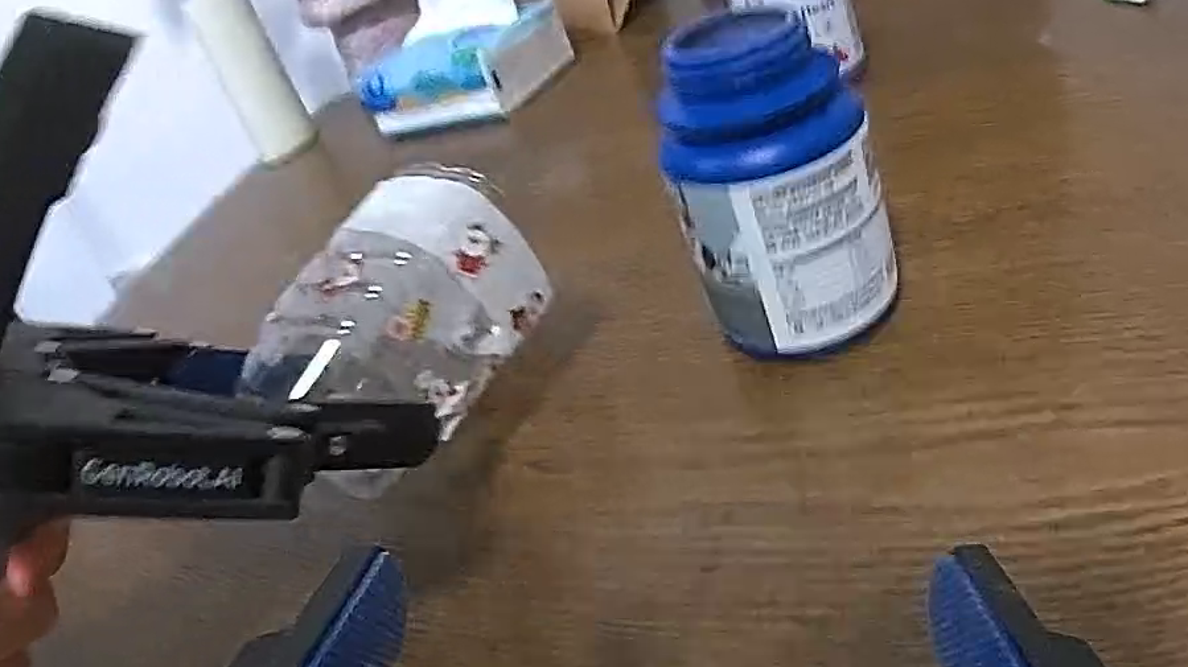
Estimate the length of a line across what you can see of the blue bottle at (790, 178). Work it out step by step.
Actual size ≈ 5.8 cm
Edge pixels: (676, 203), (874, 161)
Apparent size = √((874 - 676)² + (203 - 161)²) = 202 px
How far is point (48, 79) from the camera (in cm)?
12.4
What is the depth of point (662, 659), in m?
0.186
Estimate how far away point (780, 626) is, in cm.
18.3
